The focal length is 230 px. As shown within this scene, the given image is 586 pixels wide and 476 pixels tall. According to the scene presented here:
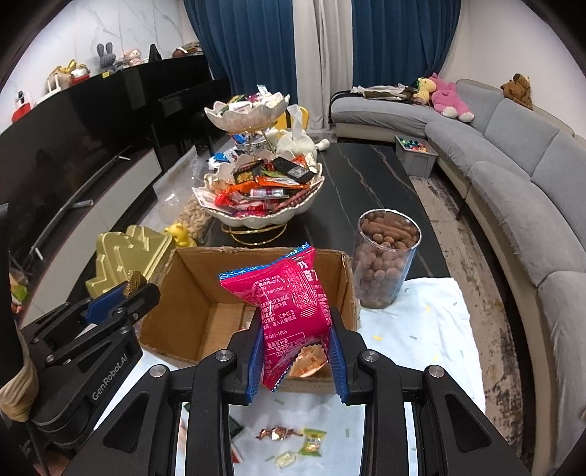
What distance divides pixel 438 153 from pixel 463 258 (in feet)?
2.599

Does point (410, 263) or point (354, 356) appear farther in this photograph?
point (410, 263)

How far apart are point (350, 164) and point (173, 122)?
1.475 metres

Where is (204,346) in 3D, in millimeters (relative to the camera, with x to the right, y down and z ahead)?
(-153, 158, 330)

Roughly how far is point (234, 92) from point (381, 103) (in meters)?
1.579

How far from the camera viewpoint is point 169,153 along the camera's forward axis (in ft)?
4.977

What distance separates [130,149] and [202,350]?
69.53 inches

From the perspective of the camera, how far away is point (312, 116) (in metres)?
2.120

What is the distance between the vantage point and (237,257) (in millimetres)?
283

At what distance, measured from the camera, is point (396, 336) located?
12.94 inches

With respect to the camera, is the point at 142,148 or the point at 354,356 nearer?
the point at 354,356

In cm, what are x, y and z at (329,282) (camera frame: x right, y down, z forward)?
(4.6, 4.2, 30.5)

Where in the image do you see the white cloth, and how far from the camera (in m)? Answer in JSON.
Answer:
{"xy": [421, 330], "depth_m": 0.327}

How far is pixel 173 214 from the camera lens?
0.468m

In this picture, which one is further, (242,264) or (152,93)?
(152,93)

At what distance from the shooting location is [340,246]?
481 millimetres

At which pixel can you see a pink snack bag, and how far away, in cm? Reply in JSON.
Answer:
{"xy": [289, 296], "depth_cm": 10.9}

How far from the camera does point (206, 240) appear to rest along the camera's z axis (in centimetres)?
52.3

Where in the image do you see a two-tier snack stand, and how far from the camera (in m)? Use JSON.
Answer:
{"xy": [261, 183], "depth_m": 0.427}

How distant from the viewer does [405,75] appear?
163.3 cm
